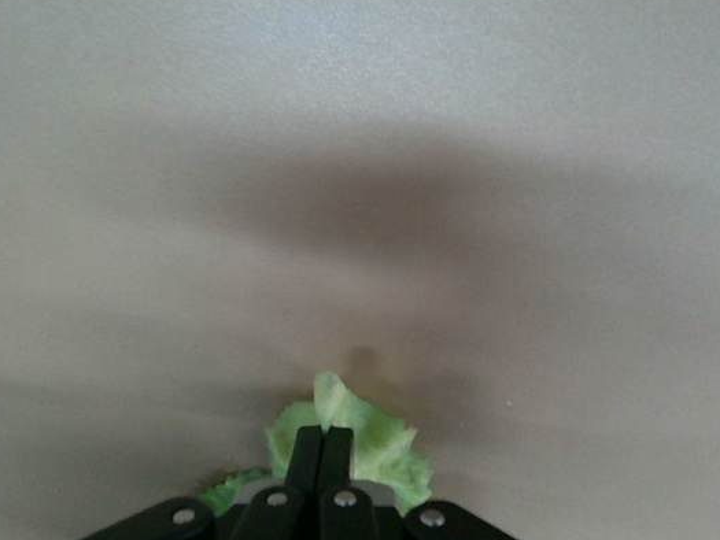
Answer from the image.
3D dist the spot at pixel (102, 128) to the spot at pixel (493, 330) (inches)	6
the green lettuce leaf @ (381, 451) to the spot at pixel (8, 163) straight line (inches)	6
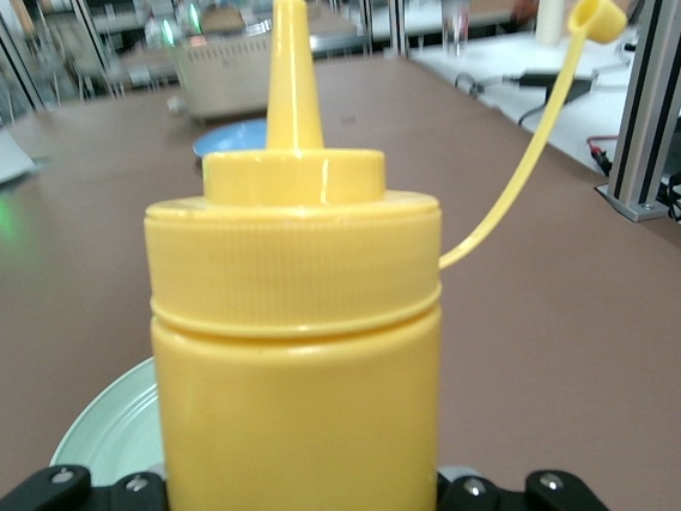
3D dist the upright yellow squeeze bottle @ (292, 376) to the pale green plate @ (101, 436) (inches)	13
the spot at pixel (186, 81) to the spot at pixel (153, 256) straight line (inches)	41
